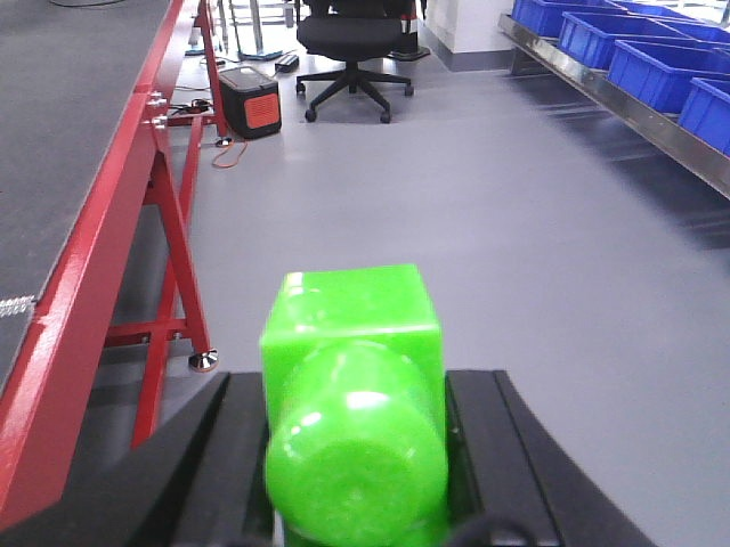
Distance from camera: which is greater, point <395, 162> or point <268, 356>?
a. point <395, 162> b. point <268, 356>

a. point <395, 162>

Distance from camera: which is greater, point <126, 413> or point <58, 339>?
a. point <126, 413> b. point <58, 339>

a. point <126, 413>

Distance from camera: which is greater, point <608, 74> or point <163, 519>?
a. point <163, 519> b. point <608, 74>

b. point <608, 74>

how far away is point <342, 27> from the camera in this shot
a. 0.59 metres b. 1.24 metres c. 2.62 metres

c. 2.62 metres

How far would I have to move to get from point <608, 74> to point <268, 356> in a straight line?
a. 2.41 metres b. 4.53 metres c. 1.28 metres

a. 2.41 metres

